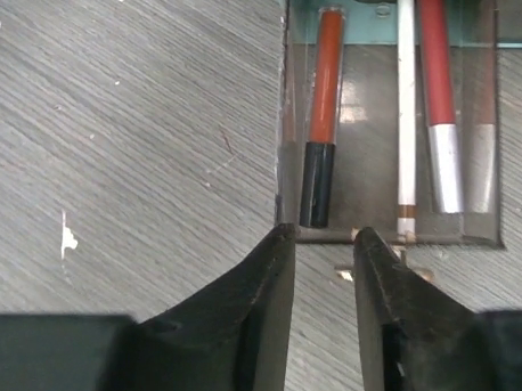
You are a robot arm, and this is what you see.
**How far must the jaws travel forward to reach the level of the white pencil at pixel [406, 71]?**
Along where the gripper points, the separation between its tips and the white pencil at pixel [406, 71] is 4.0 inches.

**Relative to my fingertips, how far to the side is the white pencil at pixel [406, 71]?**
The TCP must translate sideways to align with the white pencil at pixel [406, 71], by 1.5 inches right.

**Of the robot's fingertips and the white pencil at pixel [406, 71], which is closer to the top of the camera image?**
The white pencil at pixel [406, 71] is nearer the top of the camera image than the robot's fingertips.

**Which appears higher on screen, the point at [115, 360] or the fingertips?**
The fingertips are higher in the 2D image.

